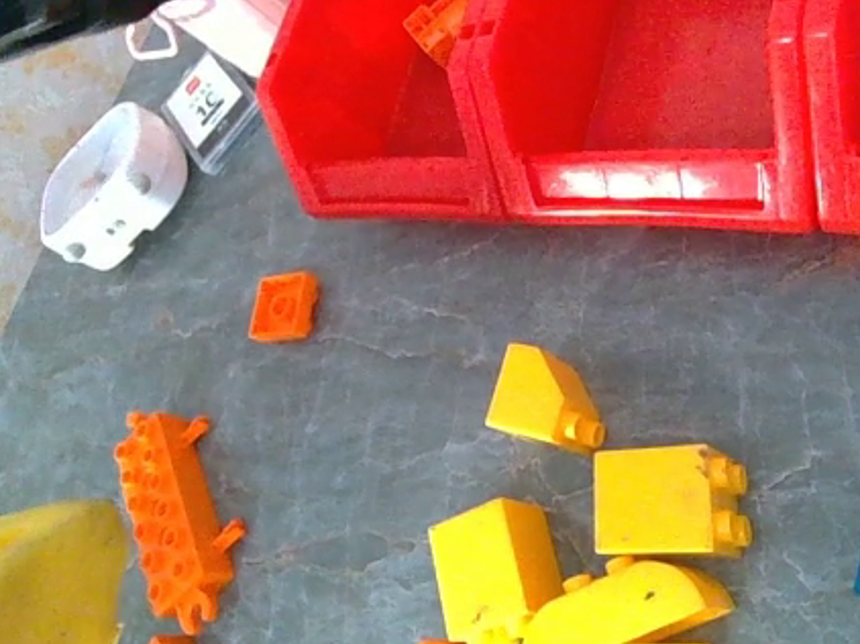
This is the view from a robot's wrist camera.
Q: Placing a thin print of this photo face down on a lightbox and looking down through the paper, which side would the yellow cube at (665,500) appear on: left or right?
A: left
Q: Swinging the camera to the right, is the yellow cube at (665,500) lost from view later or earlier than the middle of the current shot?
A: later
